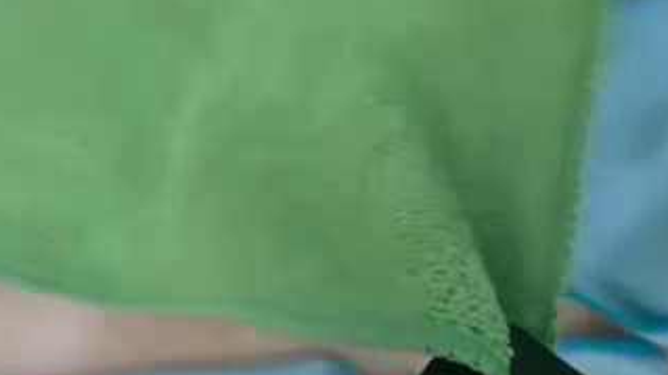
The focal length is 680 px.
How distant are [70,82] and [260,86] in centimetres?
6.6

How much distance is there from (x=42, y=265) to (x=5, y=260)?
0.041 ft

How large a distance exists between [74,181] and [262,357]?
0.095m

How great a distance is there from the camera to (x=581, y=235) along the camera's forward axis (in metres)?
0.260

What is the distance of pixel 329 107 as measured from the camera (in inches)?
10.00

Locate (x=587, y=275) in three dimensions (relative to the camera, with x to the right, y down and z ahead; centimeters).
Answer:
(10.4, 3.6, 26.4)

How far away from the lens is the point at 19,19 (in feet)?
0.843

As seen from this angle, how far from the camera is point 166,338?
26.8 cm

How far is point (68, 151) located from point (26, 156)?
14 mm

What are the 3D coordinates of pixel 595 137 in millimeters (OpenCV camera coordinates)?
(102, -20, 256)

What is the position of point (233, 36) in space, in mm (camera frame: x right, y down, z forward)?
(-36, -55, 262)

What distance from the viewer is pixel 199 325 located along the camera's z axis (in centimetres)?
26.9

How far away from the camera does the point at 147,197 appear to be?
0.261 meters

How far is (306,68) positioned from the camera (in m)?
0.260

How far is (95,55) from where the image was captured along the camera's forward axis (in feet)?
0.853

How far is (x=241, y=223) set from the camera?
25.4 cm

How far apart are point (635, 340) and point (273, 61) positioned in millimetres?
190

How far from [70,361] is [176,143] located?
0.091 meters
